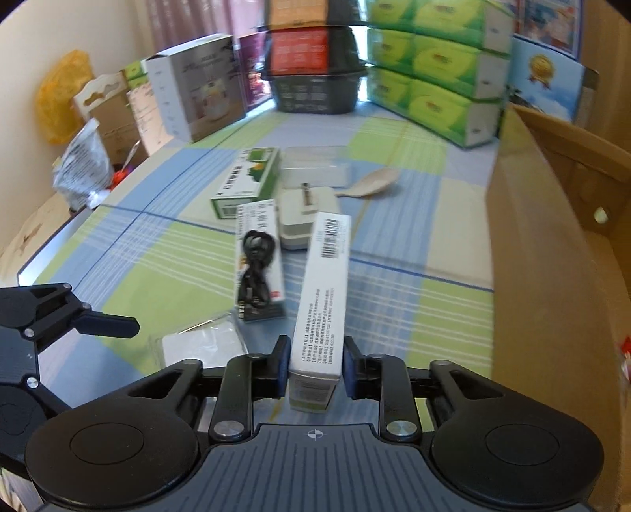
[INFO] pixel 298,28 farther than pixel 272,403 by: 0.203 m.
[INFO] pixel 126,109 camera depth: 0.870 m.
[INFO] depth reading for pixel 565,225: 0.116 m.
